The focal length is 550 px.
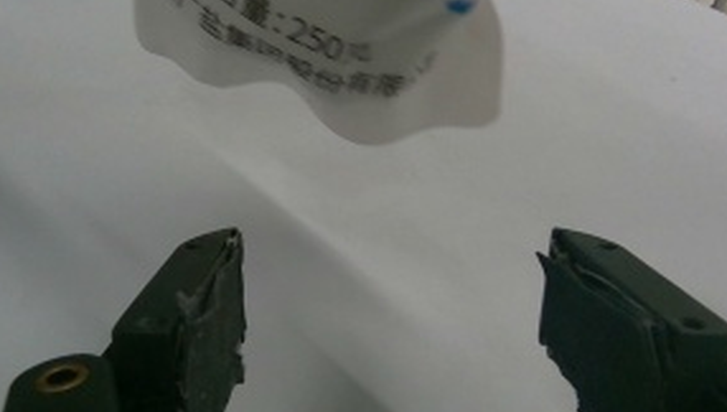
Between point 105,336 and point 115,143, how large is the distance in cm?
7.7

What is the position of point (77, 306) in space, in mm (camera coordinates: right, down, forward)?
(-76, 27, 143)

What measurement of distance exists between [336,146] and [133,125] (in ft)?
0.241

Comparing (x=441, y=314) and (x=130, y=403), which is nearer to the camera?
(x=130, y=403)

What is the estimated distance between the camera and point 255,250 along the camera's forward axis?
6.56 inches

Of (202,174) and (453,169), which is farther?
(453,169)

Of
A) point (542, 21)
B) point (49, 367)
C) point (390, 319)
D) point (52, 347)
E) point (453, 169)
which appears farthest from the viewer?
point (542, 21)

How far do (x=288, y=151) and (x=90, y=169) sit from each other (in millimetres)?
67

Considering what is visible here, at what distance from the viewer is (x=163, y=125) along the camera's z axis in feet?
0.654

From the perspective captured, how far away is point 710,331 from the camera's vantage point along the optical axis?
6.7 cm

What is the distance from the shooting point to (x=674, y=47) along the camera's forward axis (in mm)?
325

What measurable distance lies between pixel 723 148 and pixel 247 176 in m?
0.213

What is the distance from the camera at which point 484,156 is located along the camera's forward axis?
0.723 feet

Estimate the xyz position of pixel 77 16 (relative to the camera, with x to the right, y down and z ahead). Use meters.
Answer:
(-0.125, -0.082, 0.240)

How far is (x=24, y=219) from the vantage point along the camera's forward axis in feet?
0.523

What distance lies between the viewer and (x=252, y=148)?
0.653ft

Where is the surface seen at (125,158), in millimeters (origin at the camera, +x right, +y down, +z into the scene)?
(-80, -16, 184)

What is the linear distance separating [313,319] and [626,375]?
94 millimetres

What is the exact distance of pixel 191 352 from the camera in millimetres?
69

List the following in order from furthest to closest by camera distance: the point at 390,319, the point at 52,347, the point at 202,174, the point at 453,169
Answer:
the point at 453,169, the point at 202,174, the point at 390,319, the point at 52,347

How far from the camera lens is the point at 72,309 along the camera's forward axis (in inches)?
5.59

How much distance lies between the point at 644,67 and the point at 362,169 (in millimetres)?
187

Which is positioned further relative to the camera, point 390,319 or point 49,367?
point 390,319
